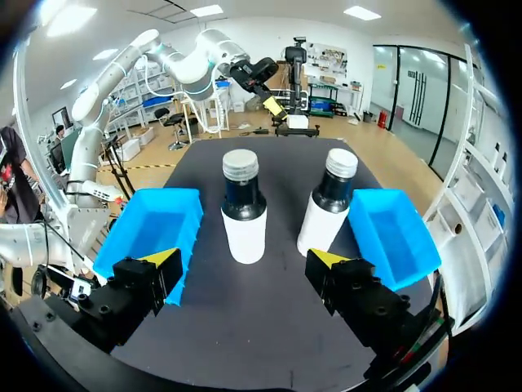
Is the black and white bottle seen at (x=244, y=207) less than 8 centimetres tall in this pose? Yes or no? No.
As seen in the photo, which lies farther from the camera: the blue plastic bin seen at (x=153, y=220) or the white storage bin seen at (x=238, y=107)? The white storage bin.
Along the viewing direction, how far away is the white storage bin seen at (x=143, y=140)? 257.1 centimetres.
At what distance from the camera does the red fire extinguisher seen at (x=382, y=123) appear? 304.2 centimetres.
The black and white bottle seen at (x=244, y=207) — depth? 20.8 centimetres.
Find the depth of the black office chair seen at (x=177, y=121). 220.6 centimetres.
